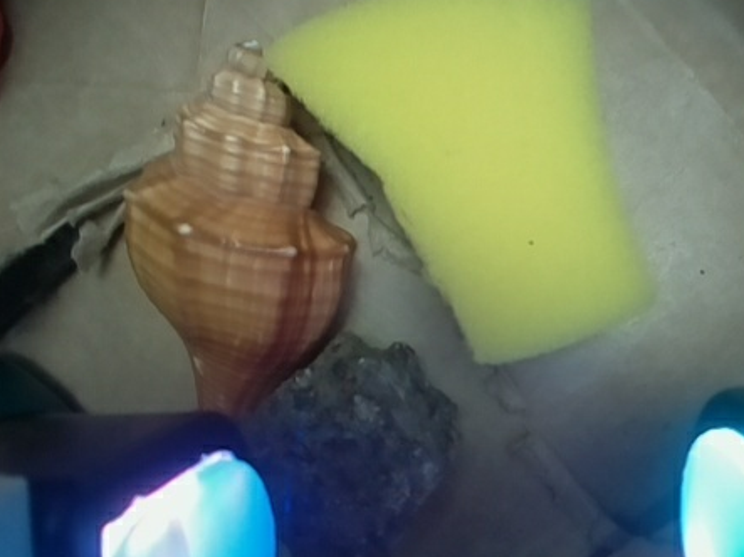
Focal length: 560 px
[request] Suppose the image is mirrored so that its top and bottom trade places. Is the seashell then on the left or right side?
(A) left (B) right
[reply] A
[request] If the picture were rotated 270 degrees clockwise, would the rock appear above or below the seashell?
(A) below (B) above
[reply] B
